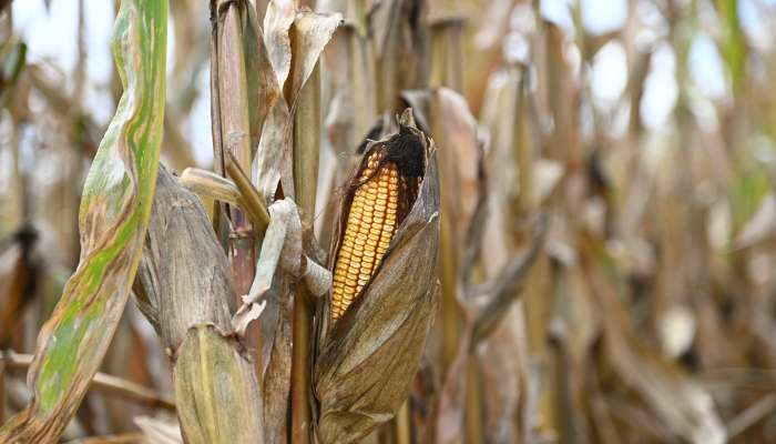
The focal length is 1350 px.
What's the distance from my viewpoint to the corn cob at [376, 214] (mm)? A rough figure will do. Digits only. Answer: 898
